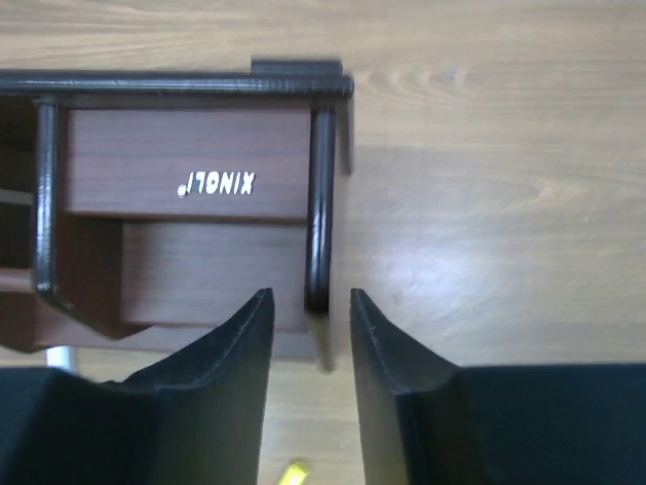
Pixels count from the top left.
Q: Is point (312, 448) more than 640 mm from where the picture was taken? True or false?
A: false
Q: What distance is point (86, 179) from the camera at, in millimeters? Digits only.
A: 152
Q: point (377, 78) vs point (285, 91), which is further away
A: point (377, 78)
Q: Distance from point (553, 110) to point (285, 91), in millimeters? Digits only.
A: 219
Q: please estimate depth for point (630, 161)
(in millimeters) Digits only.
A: 263
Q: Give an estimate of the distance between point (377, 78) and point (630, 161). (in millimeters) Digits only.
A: 178
